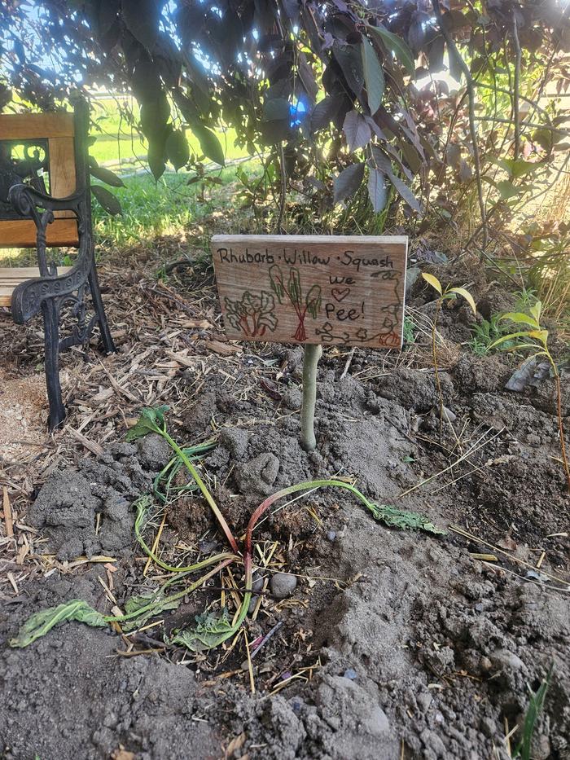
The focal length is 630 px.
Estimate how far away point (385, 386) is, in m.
1.635
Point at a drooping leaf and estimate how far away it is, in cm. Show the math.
Location: (55, 619)
Endpoints: (10, 639), (95, 609)
Size in pixels = √((95 - 10)² + (639 - 609)²) = 90 px
Physical size ≈ 15.5 cm
Distance = focal length × physical size / size in pixels = 630 × 15.5 / 90 = 108.5 cm
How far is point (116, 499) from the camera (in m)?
1.333
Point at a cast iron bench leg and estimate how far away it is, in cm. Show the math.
Location: (53, 363)
Endpoints: (50, 300), (56, 427)
Size in pixels = √((56 - 50)² + (427 - 300)²) = 127 px
Physical size ≈ 31.7 cm
Distance = focal length × physical size / size in pixels = 630 × 31.7 / 127 = 157.3 cm
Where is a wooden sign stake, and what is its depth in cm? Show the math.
Location: (313, 295)
Endpoints: (218, 287), (402, 305)
Size in pixels = √((402 - 218)² + (305 - 287)²) = 185 px
Physical size ≈ 33.9 cm
Distance = focal length × physical size / size in pixels = 630 × 33.9 / 185 = 115.4 cm
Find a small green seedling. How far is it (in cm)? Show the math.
Location: (438, 306)
Endpoints: (440, 437), (448, 285)
Size in pixels = √((448 - 440)² + (437 - 285)²) = 152 px
Physical size ≈ 31.9 cm
Distance = focal length × physical size / size in pixels = 630 × 31.9 / 152 = 132.2 cm
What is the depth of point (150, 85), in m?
1.256
